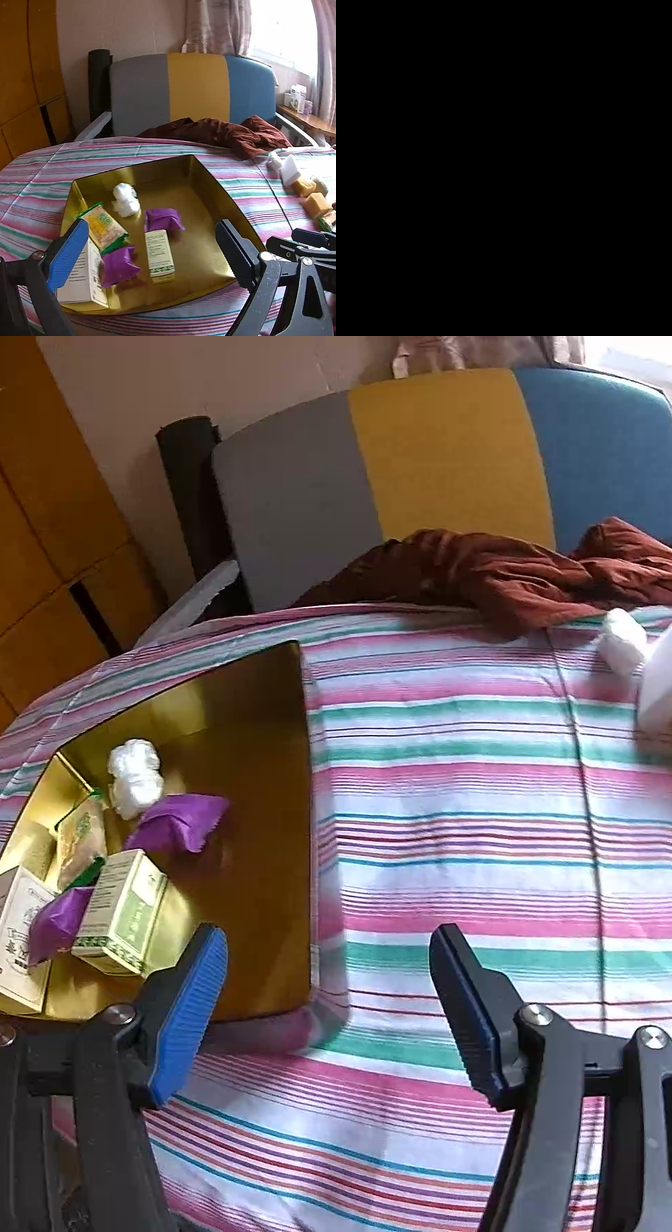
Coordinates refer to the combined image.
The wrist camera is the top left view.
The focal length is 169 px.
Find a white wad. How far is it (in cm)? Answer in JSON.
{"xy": [125, 200], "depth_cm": 30.8}
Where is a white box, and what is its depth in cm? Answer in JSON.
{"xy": [79, 279], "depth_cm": 16.2}
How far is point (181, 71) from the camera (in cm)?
87.2
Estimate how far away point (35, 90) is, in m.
0.863
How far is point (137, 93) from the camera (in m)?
0.936
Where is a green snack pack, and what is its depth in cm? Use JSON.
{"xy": [105, 228], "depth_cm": 26.7}
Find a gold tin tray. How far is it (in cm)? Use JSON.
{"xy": [179, 189], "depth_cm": 36.9}
